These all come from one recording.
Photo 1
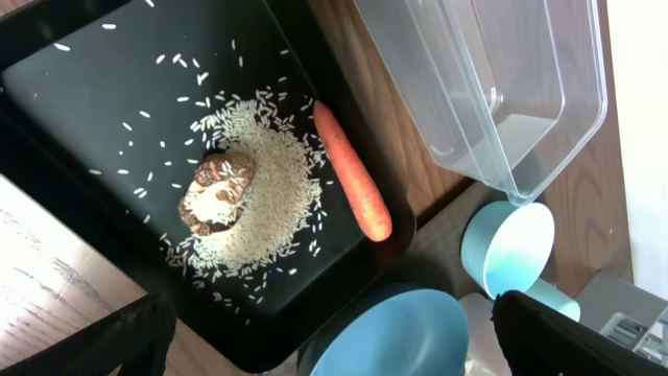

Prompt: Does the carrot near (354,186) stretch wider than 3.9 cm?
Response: No

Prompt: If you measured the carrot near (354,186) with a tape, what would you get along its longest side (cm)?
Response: The object referred to as the carrot near (354,186) is roughly 13.2 cm long.

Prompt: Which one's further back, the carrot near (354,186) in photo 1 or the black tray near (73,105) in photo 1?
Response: Comparing the black tray near (73,105) in photo 1 and the carrot near (354,186) in photo 1, the more distant object is the carrot.

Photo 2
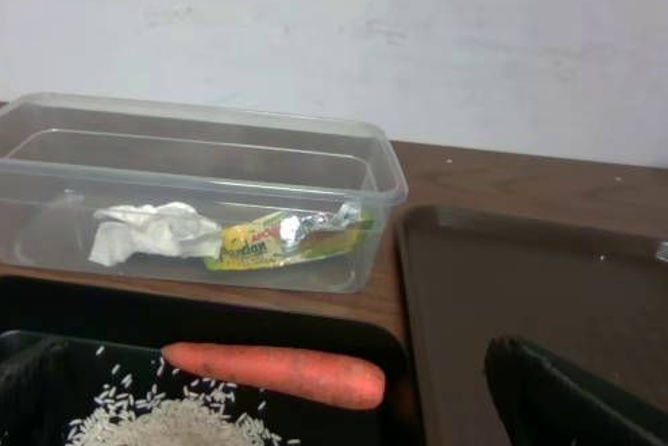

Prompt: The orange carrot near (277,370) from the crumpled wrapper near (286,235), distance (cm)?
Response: The direct distance between the orange carrot near (277,370) and the crumpled wrapper near (286,235) works out to 9.4 cm.

